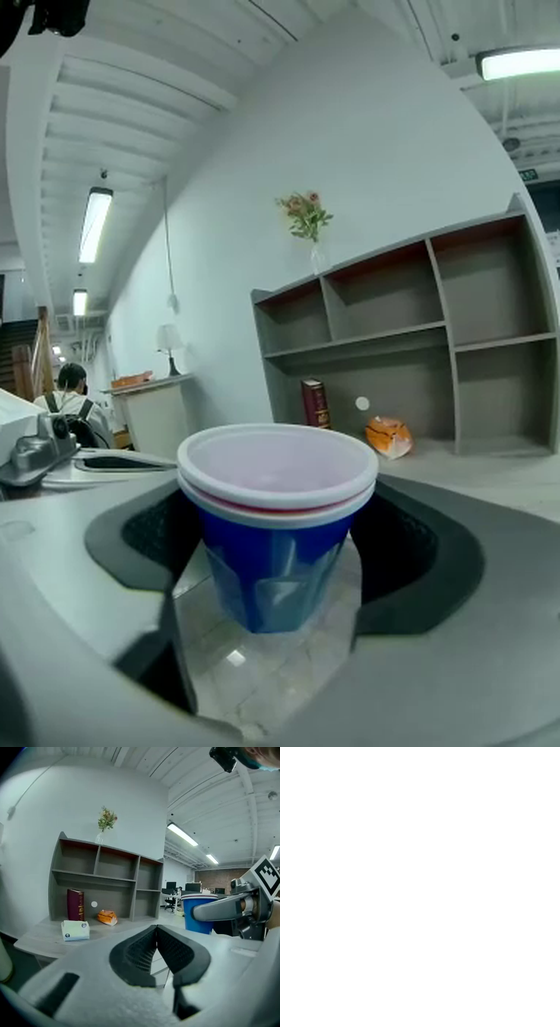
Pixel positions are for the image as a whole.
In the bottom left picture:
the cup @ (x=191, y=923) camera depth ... 12.3 centimetres
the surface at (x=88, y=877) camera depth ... 61.4 centimetres
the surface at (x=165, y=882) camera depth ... 381.8 centimetres
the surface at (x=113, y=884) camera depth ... 70.9 centimetres
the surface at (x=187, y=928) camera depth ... 13.4 centimetres
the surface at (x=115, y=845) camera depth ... 69.2 centimetres
